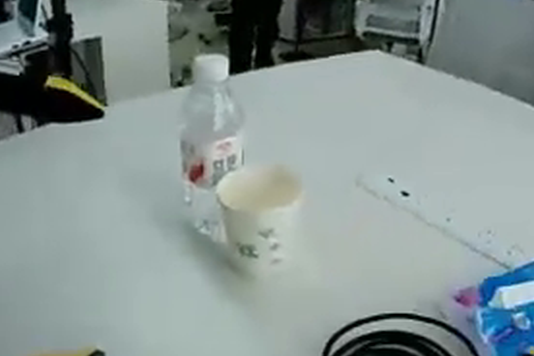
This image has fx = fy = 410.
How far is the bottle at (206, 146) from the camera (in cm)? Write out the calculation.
Real size ≈ 5.5 cm
Endpoints: (182, 146), (242, 146)
Size in the image = 242 − 182 = 60 px
Distance from the camera = focal length × real size ÷ size in the image = 410 × 5.5 ÷ 60 = 37.6 cm
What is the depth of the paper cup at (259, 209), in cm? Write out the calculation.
Real size ≈ 9.8 cm
Endpoints: (259, 167), (259, 273)
Size in the image = 273 − 167 = 106 px
Distance from the camera = focal length × real size ÷ size in the image = 410 × 9.8 ÷ 106 = 37.9 cm
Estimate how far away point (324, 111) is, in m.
0.741
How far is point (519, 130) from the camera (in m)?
0.758
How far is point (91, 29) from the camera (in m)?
1.872
